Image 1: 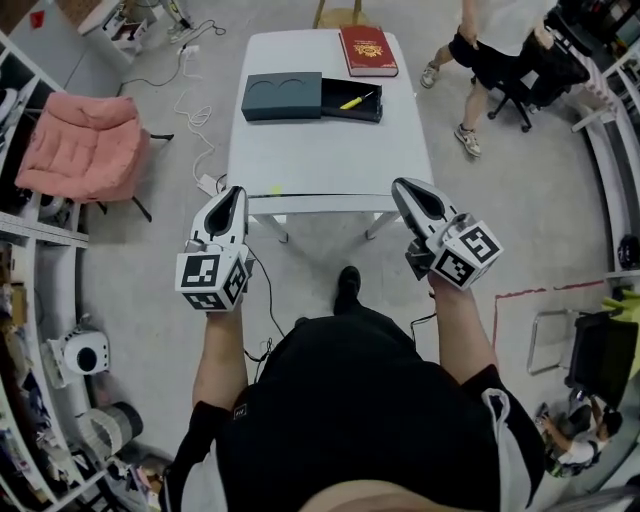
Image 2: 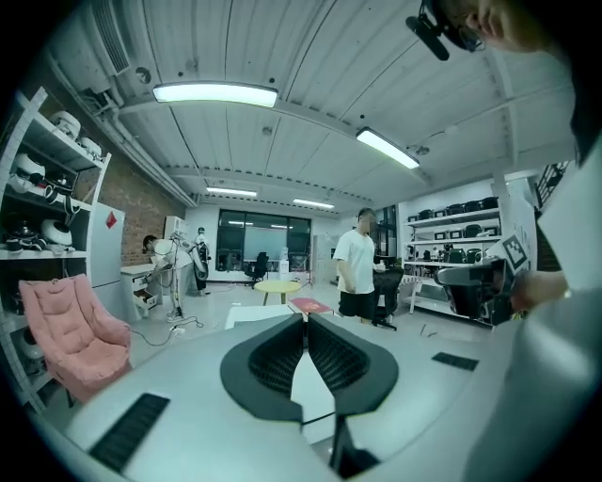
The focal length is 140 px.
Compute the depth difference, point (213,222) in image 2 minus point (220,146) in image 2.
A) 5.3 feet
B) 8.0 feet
B
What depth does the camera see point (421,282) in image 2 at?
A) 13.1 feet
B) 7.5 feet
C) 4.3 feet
B
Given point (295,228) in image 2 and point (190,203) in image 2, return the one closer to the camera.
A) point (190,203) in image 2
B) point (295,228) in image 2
A
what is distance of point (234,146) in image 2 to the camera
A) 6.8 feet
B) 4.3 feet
A
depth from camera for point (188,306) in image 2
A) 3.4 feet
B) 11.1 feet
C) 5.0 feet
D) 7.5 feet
D
